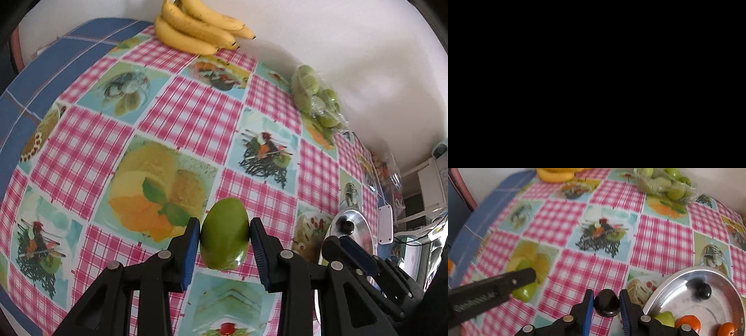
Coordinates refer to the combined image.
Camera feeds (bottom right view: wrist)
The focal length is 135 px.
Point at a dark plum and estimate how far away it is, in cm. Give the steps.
Pixel: (607, 306)
Edges: (606, 288), (606, 317)
Apparent size = 317 − 288 = 29 px
Actual size ≈ 2.7 cm
Depth = focal length × actual size / apparent size = 135 × 2.7 / 29 = 12.6 cm
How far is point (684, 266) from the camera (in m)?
0.21
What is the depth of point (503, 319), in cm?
17.8
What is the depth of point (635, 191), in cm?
31.5
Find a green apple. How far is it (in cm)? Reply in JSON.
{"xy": [665, 318], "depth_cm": 15.0}
